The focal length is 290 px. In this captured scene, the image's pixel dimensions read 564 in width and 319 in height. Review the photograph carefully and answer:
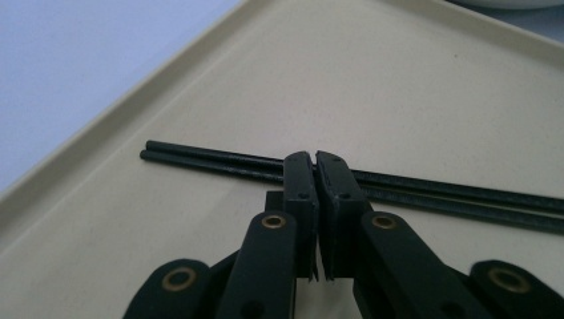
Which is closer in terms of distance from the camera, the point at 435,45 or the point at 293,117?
the point at 293,117

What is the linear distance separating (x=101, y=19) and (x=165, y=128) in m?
0.091

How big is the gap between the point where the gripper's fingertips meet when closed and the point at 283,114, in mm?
34

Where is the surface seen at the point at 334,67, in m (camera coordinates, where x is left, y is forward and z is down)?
(-0.026, 0.144, -0.046)

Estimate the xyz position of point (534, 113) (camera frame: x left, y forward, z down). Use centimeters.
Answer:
(-11.6, 13.2, -2.1)

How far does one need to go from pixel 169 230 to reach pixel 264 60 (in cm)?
9.2

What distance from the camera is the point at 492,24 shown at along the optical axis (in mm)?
149

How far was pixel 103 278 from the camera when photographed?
0.098 metres

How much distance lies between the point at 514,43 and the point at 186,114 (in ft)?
0.552

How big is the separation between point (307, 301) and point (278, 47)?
4.71 inches

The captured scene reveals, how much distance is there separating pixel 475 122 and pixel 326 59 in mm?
75

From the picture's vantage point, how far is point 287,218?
0.213 ft

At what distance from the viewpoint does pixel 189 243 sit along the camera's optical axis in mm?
104

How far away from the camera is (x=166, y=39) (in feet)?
0.508

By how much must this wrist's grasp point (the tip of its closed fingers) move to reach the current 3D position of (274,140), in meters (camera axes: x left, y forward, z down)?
(0.013, 0.011, -0.016)

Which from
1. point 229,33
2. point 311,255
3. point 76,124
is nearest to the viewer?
point 311,255

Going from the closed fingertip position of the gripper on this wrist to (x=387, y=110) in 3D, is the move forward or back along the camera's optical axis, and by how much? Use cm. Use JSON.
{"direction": "forward", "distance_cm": 1.9}

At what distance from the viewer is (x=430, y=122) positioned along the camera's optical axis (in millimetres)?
129

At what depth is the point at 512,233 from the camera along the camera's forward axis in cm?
10.7

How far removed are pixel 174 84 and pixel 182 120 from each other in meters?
0.019

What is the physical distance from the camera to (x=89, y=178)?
0.115m

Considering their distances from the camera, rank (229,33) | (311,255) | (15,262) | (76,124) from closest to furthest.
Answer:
(311,255)
(15,262)
(76,124)
(229,33)

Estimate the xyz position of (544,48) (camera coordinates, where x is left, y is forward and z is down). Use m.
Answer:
(-0.131, 0.143, -0.056)

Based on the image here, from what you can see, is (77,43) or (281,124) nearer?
(281,124)

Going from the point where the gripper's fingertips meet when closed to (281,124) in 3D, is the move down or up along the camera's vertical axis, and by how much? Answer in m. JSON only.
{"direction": "up", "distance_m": 0.023}

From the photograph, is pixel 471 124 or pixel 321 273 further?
pixel 471 124

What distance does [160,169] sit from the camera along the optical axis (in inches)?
4.61
